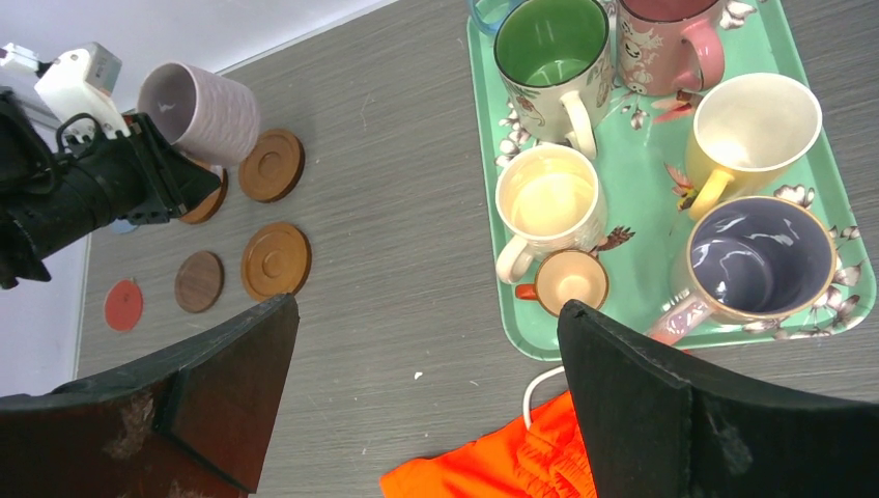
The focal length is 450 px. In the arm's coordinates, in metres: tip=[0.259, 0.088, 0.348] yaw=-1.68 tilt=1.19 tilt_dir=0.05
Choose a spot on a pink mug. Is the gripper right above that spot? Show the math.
Pink mug: at (670, 49)
Where the gripper would land: (556, 358)
Offset right in the picture ≈ 0.129 m
Offset up in the picture ≈ 0.255 m
Picture right, in the arm's axes = (cos(yaw), sin(yaw)) = (cos(-1.68), sin(-1.68)) = (-0.109, -0.994)
Picture up, in the arm's axes = (-sin(yaw), cos(yaw)) = (0.994, -0.109)
Move = offset right · picture right + offset up · picture up = 0.129 · (-0.109, -0.994) + 0.255 · (0.994, -0.109) = (0.239, -0.156) m
Goal = tip + move = (0.259, 0.088) + (0.239, -0.156) = (0.498, -0.068) m
Length of the move = √(0.239² + (-0.156)²) = 0.285 m
Lined up (within 0.02 m)? 0.285 ≥ 0.02, so no
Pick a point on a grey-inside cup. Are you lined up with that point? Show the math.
Grey-inside cup: at (761, 246)
Where the gripper would land: (556, 358)
Offset right in the picture ≈ 0.180 m
Offset up in the picture ≈ 0.085 m
Picture right, in the arm's axes = (cos(yaw), sin(yaw)) = (cos(-1.68), sin(-1.68)) = (-0.109, -0.994)
Picture up, in the arm's axes = (-sin(yaw), cos(yaw)) = (0.994, -0.109)
Move = offset right · picture right + offset up · picture up = 0.180 · (-0.109, -0.994) + 0.085 · (0.994, -0.109) = (0.065, -0.188) m
Goal = tip + move = (0.259, 0.088) + (0.065, -0.188) = (0.324, -0.100) m
Length of the move = √(0.065² + (-0.188)²) = 0.199 m
Lined up (within 0.02 m)? 0.199 ≥ 0.02, so no
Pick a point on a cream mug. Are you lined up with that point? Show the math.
Cream mug: at (550, 202)
Where the gripper would land: (556, 358)
Offset right in the picture ≈ 0.008 m
Offset up in the picture ≈ 0.162 m
Picture right, in the arm's axes = (cos(yaw), sin(yaw)) = (cos(-1.68), sin(-1.68)) = (-0.109, -0.994)
Picture up, in the arm's axes = (-sin(yaw), cos(yaw)) = (0.994, -0.109)
Move = offset right · picture right + offset up · picture up = 0.008 · (-0.109, -0.994) + 0.162 · (0.994, -0.109) = (0.160, -0.026) m
Goal = tip + move = (0.259, 0.088) + (0.160, -0.026) = (0.419, 0.062) m
Length of the move = √(0.160² + (-0.026)²) = 0.162 m
Lined up (within 0.02 m)? 0.162 ≥ 0.02, so no
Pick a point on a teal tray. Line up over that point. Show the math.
Teal tray: at (642, 130)
Where the gripper would land: (556, 358)
Offset right in the picture ≈ 0.106 m
Offset up in the picture ≈ 0.228 m
Picture right, in the arm's axes = (cos(yaw), sin(yaw)) = (cos(-1.68), sin(-1.68)) = (-0.109, -0.994)
Picture up, in the arm's axes = (-sin(yaw), cos(yaw)) = (0.994, -0.109)
Move = offset right · picture right + offset up · picture up = 0.106 · (-0.109, -0.994) + 0.228 · (0.994, -0.109) = (0.215, -0.130) m
Goal = tip + move = (0.259, 0.088) + (0.215, -0.130) = (0.474, -0.042) m
Length of the move = √(0.215² + (-0.130)²) = 0.251 m
Lined up to begin with (within 0.02 m)? 0.251 ≥ 0.02, so no
